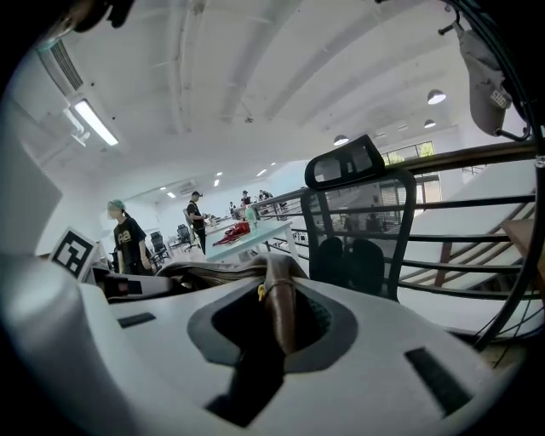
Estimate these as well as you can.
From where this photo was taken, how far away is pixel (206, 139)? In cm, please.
about 300.2 centimetres
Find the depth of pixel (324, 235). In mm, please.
about 580 millimetres
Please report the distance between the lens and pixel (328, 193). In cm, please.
about 55.5 centimetres
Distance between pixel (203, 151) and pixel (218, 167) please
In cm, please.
about 63.2 centimetres
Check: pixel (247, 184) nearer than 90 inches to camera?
no
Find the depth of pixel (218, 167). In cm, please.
about 346.0 centimetres
